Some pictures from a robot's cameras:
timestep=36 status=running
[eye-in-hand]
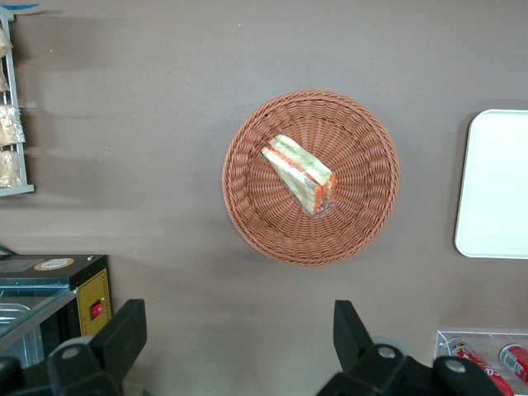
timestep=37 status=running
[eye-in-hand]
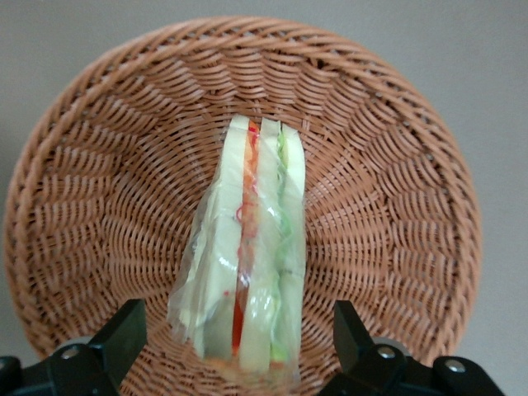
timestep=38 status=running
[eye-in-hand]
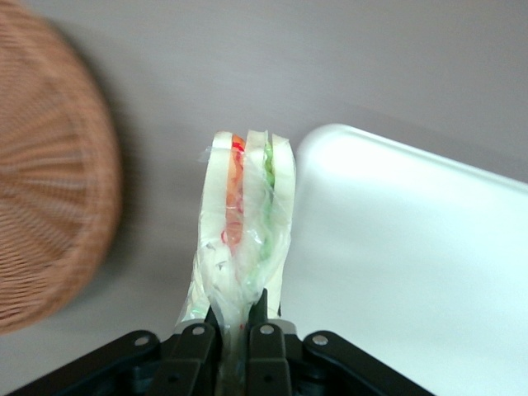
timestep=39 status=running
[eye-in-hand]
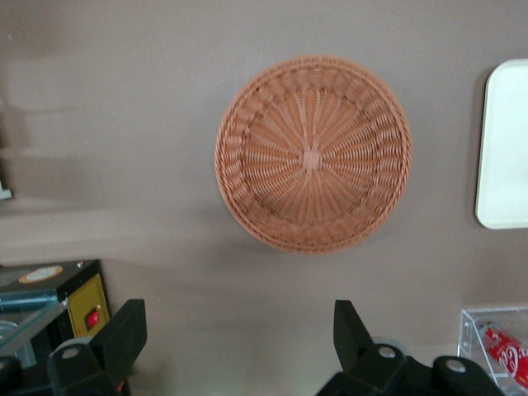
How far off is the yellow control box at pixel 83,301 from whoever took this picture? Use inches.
About 20.3 inches
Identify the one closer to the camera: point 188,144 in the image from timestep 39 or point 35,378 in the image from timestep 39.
Point 35,378 in the image from timestep 39
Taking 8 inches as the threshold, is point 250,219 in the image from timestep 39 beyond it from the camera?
Yes
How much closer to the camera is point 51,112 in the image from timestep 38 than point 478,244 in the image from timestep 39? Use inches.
11.0 inches
